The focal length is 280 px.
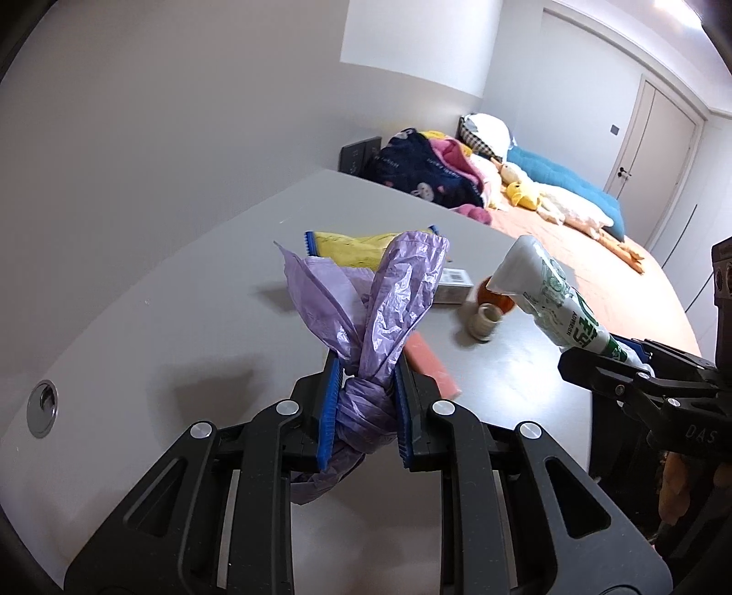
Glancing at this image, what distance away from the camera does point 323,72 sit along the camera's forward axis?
343mm

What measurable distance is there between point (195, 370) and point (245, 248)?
0.163 metres

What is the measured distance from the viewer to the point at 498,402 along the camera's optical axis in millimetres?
209

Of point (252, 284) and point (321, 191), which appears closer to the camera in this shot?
point (252, 284)

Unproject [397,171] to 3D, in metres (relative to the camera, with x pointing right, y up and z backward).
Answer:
(0.065, 0.263, -0.579)

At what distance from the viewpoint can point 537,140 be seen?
2.101m

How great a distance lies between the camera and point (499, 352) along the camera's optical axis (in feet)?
0.817

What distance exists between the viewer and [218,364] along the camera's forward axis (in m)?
0.200

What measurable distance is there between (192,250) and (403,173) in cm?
45.7

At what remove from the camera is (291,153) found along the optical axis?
393 mm

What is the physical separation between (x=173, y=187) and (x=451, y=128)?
154.8cm

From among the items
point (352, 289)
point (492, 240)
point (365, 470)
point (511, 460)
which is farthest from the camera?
point (492, 240)

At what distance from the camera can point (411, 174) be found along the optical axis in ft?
1.882

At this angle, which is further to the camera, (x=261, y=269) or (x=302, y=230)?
(x=302, y=230)

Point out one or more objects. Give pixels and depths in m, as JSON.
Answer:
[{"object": "grey table", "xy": [150, 329], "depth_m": 0.206}, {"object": "knotted purple plastic bag", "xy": [379, 321], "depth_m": 0.111}]

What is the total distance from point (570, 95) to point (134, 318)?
322.2cm

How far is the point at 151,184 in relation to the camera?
209 mm

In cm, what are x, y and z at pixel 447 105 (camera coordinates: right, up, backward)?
(36.8, 86.3, -106.6)
